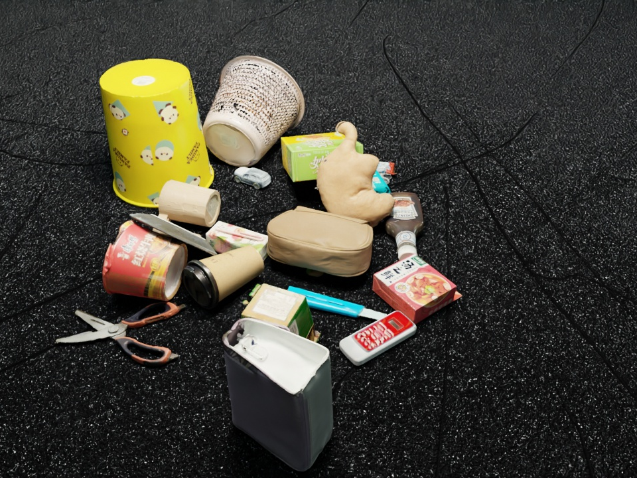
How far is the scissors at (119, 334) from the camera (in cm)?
104.2
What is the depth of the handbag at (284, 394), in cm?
84.1
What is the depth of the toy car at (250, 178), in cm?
140.0
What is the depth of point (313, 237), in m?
1.121
